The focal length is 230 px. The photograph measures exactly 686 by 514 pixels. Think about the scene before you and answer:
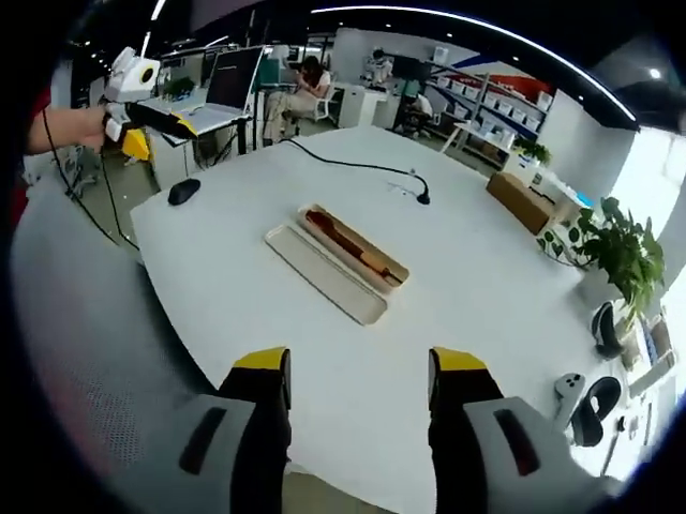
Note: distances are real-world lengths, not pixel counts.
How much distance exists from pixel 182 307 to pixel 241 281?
10.7cm

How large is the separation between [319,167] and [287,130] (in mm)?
2202

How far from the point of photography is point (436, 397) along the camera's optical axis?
67mm

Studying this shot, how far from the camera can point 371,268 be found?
0.360 metres

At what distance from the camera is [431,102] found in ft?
14.867

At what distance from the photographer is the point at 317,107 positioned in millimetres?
2193

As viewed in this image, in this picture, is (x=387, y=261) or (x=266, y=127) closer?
(x=387, y=261)

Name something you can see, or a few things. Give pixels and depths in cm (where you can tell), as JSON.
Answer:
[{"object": "potted plant", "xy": [616, 245]}, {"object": "black mouse", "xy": [183, 192], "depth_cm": 40.9}, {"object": "black cable", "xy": [354, 163]}, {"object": "large white round table", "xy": [214, 268], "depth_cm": 31.6}, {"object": "open cutlery case", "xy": [359, 248], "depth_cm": 39.0}]

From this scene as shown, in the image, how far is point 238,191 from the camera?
1.556 ft

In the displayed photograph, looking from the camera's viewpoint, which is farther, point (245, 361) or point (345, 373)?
point (345, 373)

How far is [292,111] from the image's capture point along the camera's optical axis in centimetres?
210.9

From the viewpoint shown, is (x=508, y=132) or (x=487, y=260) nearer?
(x=487, y=260)

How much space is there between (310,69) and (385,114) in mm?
2237

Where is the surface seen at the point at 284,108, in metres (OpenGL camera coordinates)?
(-0.761, 1.513, -2.020)

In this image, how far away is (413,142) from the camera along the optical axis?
3.354 ft

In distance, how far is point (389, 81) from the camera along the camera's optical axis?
360.3 centimetres

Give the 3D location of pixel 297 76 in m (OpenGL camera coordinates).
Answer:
(-0.637, 1.903, -1.907)

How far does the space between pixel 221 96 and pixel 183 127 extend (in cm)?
58.1
